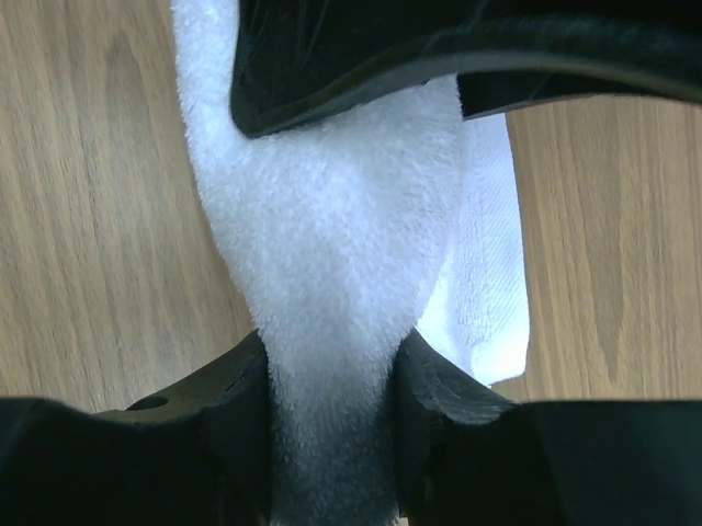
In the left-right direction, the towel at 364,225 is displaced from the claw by 0.8 cm right.
